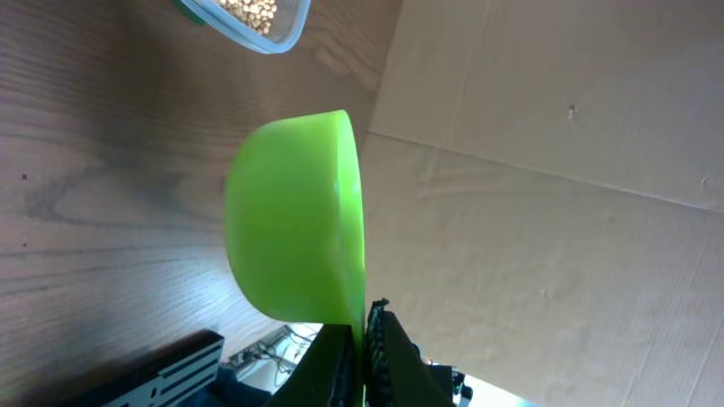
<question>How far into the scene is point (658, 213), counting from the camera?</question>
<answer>23.0 in from the camera.</answer>
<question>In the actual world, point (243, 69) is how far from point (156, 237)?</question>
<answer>Approximately 7.6 in.</answer>
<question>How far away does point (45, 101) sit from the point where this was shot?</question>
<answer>Somewhere near 9.2 in.</answer>
